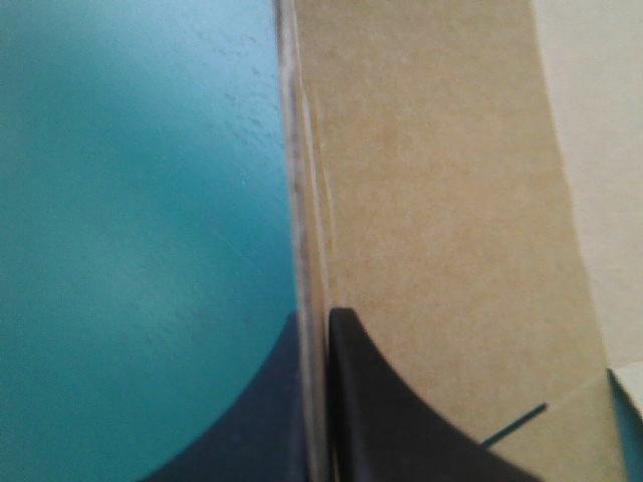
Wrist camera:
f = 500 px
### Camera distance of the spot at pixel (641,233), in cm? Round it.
29 centimetres

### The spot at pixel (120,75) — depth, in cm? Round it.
40 centimetres

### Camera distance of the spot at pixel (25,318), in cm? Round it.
40 centimetres

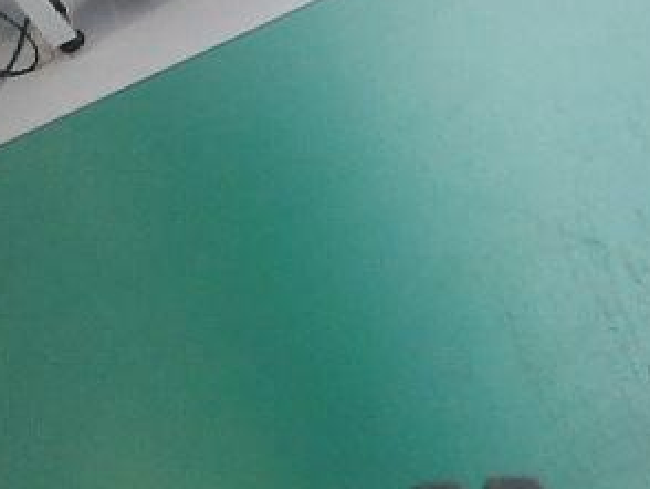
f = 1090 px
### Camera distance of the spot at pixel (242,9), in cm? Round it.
218 centimetres

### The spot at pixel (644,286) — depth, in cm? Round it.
50 centimetres

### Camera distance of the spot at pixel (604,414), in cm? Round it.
47 centimetres

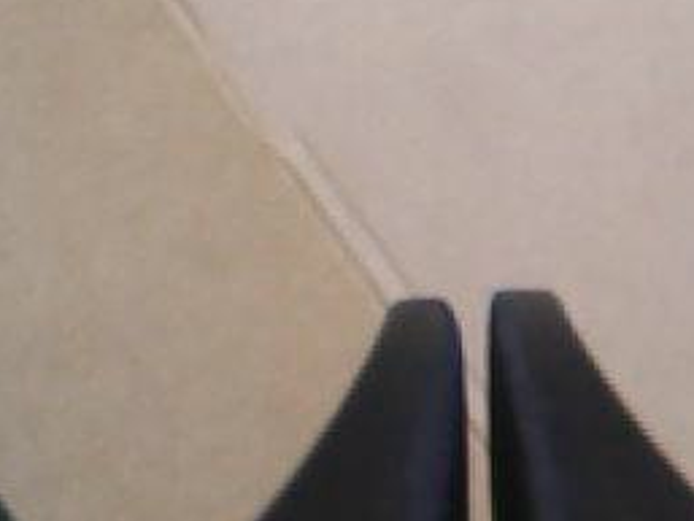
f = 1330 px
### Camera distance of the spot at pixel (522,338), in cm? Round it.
11 centimetres

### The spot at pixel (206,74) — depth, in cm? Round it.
33 centimetres

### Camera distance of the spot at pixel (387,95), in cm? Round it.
33 centimetres

